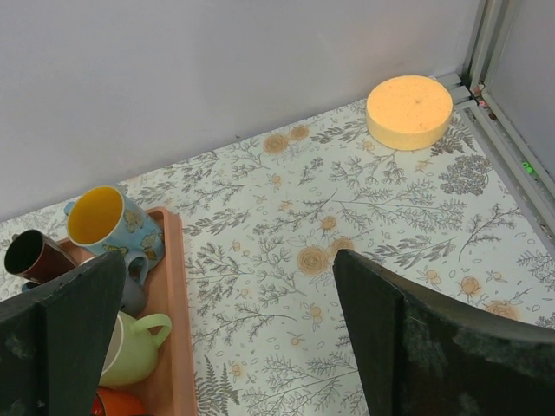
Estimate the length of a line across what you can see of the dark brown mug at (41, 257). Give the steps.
Actual size ≈ 6.0 cm
Edges: (30, 279), (51, 239)
Apparent size = √((51 − 30)² + (279 − 239)²) = 45 px
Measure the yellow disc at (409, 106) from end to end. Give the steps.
Actual size ≈ 10.6 cm
Edges: (409, 75), (409, 150)
Apparent size = 150 − 75 = 75 px
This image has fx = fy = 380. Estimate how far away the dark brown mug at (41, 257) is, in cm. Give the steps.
Distance from the camera = focal length × actual size / apparent size = 380 × 6.0 / 45 = 50.7 cm
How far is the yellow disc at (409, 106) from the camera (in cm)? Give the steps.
Distance from the camera = focal length × actual size / apparent size = 380 × 10.6 / 75 = 53.7 cm
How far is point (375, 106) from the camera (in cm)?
50.9
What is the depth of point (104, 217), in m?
0.50
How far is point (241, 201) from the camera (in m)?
0.56
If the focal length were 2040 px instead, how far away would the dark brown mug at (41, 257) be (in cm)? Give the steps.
Distance from the camera = focal length × actual size / apparent size = 2040 × 6.0 / 45 = 272.0 cm
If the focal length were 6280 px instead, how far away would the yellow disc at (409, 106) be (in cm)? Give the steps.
Distance from the camera = focal length × actual size / apparent size = 6280 × 10.6 / 75 = 887.6 cm
